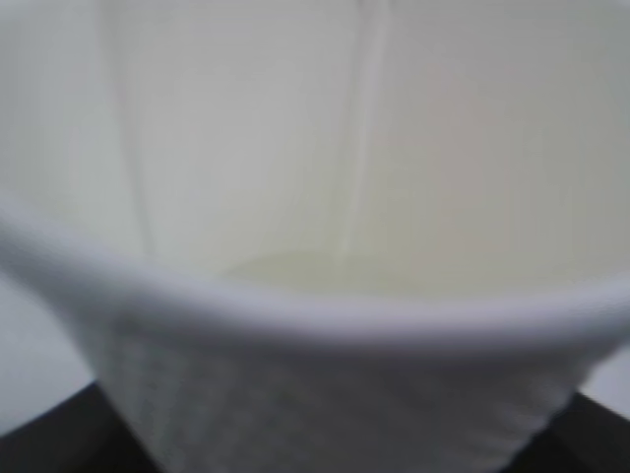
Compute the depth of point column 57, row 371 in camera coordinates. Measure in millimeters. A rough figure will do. Along the camera's viewing axis, point column 57, row 371 is 207mm out.
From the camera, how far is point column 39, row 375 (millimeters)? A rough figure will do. Point column 39, row 375 sits 204mm from the camera.
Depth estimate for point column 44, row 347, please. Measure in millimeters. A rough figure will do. Looking through the camera, point column 44, row 347 is about 214mm away.
